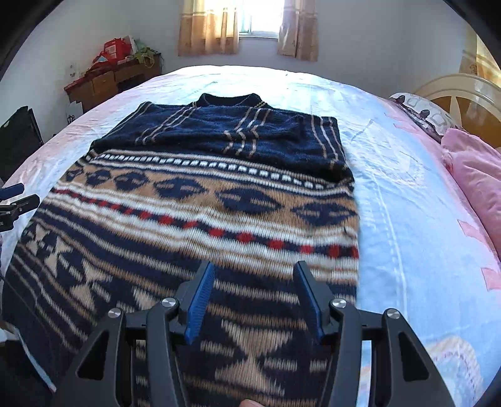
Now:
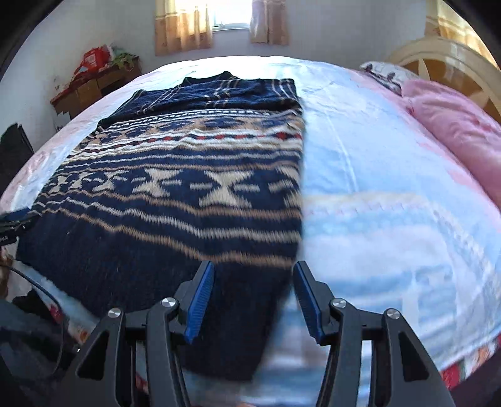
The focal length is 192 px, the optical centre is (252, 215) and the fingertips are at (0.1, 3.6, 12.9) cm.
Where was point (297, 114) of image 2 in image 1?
[350, 194]
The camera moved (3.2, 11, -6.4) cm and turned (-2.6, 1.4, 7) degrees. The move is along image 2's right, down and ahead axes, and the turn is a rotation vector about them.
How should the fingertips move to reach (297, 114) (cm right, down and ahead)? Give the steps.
Match in image 1: (350, 194)
Lens distortion: too large to triangulate
Estimated depth ~ 25.8 cm
Right of the camera ~ 7.0 cm
Down from the camera ~ -15.3 cm
From the fingertips = (right, down, depth) - fingertips = (7.0, -15.3, 25.8) - (0.1, 3.6, 12.9) = (6.9, -18.9, 12.9) cm
Between the fingers? no
